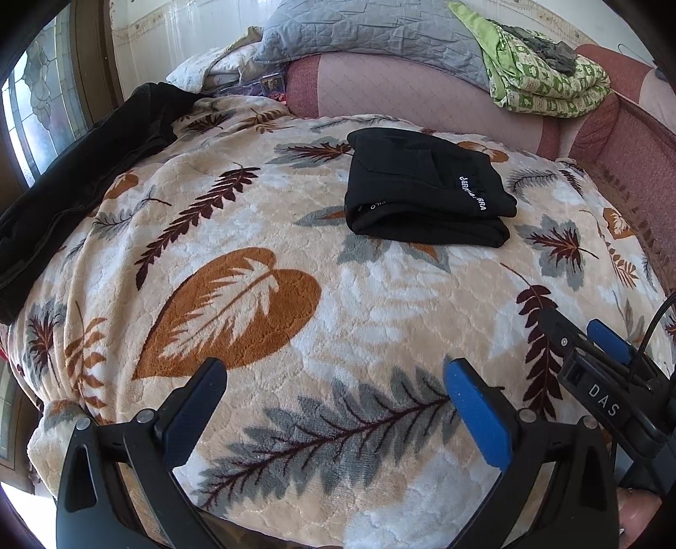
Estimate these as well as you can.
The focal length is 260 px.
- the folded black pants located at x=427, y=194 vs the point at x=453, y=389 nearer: point at x=453, y=389
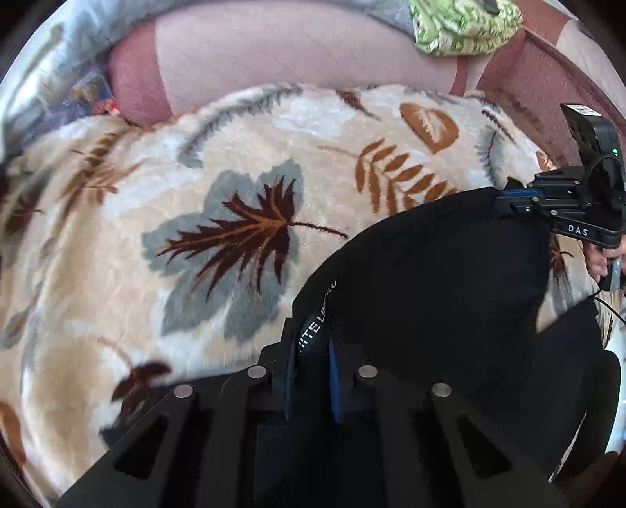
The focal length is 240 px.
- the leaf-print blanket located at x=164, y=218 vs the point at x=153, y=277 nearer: point at x=153, y=277
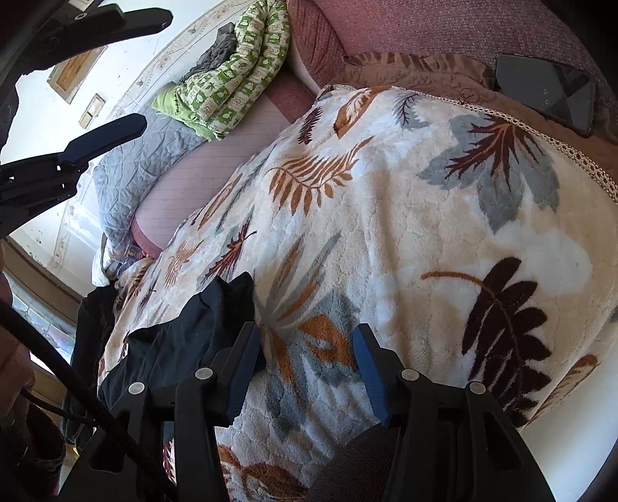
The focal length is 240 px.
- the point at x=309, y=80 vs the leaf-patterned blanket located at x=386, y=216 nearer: leaf-patterned blanket located at x=386, y=216
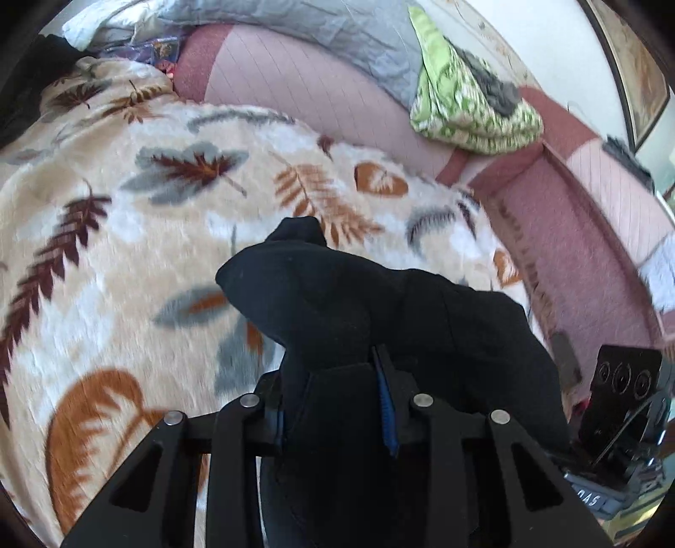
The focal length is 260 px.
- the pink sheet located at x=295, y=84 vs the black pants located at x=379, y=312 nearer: black pants
